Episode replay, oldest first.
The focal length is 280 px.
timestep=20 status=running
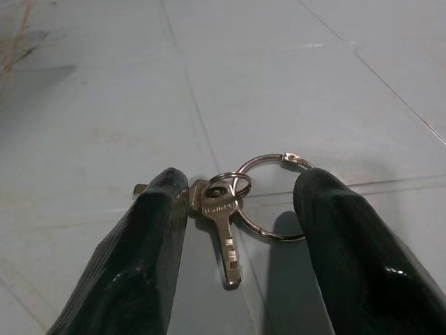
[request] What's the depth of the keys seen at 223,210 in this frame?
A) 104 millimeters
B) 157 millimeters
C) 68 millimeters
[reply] A
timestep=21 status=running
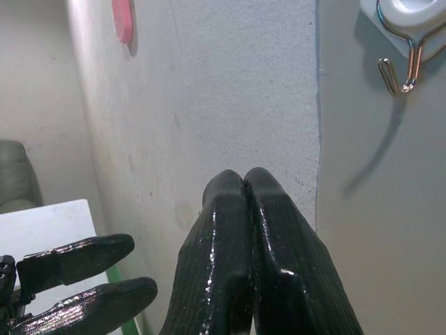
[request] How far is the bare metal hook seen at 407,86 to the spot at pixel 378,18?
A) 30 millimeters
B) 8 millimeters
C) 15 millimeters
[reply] A
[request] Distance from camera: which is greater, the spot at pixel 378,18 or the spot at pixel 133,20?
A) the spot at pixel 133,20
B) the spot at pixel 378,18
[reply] A
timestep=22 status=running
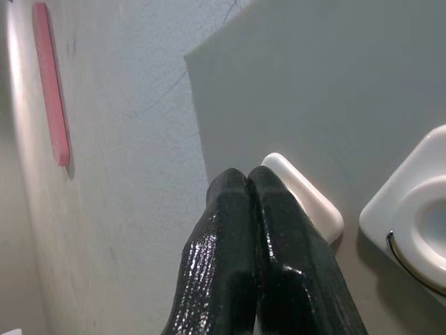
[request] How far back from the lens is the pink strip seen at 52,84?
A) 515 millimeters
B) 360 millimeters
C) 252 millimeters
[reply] A
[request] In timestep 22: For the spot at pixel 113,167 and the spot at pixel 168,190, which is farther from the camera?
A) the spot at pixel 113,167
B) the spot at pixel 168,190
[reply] A
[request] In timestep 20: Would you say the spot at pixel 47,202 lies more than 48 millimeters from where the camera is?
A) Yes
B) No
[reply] A
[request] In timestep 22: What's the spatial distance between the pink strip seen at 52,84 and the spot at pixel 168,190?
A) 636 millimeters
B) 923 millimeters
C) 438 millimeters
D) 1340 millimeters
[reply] C
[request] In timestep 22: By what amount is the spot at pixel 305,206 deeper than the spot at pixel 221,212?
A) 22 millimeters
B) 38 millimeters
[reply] B
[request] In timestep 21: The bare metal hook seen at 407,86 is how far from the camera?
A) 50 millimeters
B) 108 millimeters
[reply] B
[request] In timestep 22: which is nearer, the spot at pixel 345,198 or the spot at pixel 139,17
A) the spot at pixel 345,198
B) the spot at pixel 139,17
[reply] A
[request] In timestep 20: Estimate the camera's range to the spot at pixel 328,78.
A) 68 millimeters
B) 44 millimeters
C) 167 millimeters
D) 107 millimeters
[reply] C
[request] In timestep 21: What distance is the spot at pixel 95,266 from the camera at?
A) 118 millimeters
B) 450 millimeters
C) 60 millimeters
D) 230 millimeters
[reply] D
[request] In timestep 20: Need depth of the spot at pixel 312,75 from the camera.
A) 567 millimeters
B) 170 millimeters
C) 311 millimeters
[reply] B
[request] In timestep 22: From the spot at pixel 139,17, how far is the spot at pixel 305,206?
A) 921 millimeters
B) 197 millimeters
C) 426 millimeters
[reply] B
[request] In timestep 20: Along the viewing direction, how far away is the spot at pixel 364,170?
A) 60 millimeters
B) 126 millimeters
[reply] B
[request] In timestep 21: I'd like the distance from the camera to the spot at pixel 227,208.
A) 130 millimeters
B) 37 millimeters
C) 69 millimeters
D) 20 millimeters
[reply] C
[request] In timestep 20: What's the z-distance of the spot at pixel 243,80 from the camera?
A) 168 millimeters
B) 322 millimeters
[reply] A
